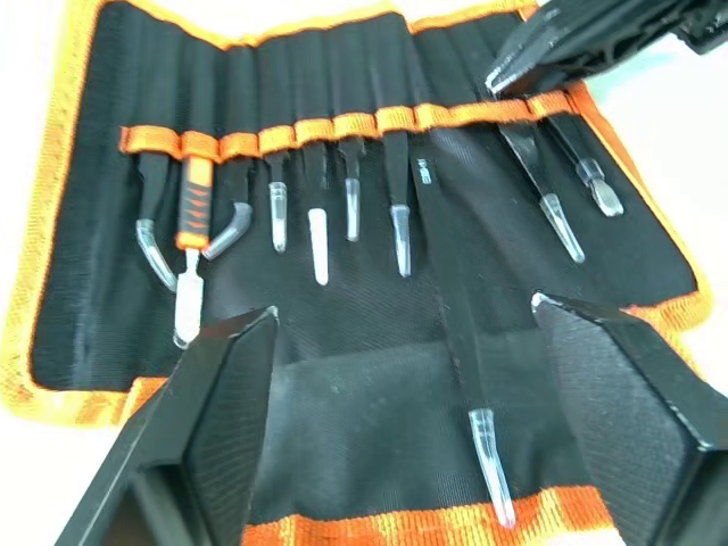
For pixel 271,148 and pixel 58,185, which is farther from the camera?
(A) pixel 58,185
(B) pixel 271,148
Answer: B
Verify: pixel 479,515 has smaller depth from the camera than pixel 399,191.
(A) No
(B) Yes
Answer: B
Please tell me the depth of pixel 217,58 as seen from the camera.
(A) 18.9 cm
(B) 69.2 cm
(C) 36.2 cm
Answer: A
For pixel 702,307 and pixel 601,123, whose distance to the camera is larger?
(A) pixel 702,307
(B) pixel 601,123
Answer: B
